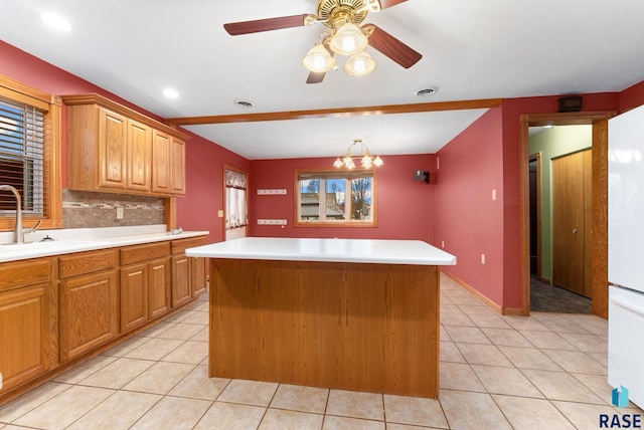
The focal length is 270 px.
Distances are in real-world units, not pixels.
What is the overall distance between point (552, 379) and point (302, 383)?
1.74 metres

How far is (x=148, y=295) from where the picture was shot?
8.63 feet

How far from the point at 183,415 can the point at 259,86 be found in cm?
275

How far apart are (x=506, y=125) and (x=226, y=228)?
4545 mm

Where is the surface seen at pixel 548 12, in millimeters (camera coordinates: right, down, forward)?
(1455, -1300, 1746)

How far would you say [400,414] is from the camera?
1.57 metres

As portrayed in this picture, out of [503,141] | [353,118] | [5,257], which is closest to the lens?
[5,257]

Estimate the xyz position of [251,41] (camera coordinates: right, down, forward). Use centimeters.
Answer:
(-53, -131, 205)

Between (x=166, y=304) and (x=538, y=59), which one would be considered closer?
(x=538, y=59)

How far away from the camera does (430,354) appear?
1.70 metres

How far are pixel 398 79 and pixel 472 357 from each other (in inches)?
99.8

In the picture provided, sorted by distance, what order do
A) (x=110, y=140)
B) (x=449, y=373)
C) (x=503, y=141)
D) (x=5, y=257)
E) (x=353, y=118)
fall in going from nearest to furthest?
(x=5, y=257) → (x=449, y=373) → (x=110, y=140) → (x=503, y=141) → (x=353, y=118)

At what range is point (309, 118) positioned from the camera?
356cm

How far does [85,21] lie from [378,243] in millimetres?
2578

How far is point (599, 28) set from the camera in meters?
1.89

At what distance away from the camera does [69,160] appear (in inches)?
96.7

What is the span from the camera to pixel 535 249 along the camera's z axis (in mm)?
5008

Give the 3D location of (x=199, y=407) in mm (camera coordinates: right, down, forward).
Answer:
(-732, 1153, 1630)

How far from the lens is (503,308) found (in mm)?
3059

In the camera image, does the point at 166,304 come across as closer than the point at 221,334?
No

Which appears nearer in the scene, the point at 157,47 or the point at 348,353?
the point at 348,353

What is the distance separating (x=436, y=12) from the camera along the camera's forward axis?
5.75 ft

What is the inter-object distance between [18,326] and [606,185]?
510 centimetres
